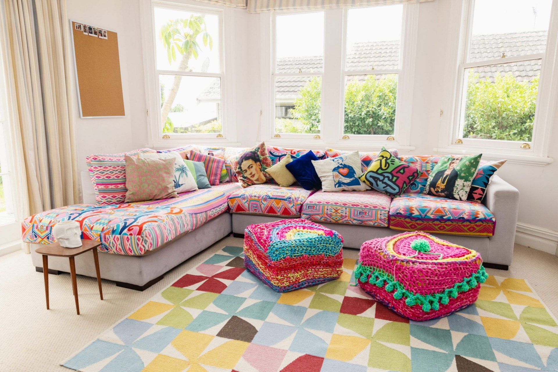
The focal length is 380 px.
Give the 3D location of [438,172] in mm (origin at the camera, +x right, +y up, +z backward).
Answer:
(1466, 128, -3453)

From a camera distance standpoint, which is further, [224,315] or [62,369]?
[224,315]

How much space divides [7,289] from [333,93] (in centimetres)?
378

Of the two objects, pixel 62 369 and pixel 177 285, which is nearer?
pixel 62 369

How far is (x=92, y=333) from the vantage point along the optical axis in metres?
2.10

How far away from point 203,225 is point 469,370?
2184mm

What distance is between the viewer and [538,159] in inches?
134

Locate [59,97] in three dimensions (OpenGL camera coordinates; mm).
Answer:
(-2103, 848, -3592)

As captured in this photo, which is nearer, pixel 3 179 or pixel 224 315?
pixel 224 315

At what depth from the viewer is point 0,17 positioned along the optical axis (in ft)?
10.2

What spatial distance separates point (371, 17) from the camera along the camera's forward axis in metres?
4.46

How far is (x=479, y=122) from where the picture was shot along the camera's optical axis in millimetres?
3961

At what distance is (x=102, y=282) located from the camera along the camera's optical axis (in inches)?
107

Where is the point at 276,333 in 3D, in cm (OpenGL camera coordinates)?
(-2, -82, -208)

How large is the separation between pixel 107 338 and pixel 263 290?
39.1 inches

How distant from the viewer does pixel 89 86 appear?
3939 mm

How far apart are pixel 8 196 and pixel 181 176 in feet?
5.22

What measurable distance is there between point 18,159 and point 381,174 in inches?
128

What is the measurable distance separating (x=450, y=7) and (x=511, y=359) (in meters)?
3.55

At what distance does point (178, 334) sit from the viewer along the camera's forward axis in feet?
6.79

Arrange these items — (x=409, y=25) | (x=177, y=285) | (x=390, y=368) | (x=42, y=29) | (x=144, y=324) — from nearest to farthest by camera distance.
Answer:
(x=390, y=368)
(x=144, y=324)
(x=177, y=285)
(x=42, y=29)
(x=409, y=25)

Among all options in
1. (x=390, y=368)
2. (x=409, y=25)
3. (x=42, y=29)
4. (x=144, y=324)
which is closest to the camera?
(x=390, y=368)

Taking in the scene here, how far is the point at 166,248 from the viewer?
2732 millimetres
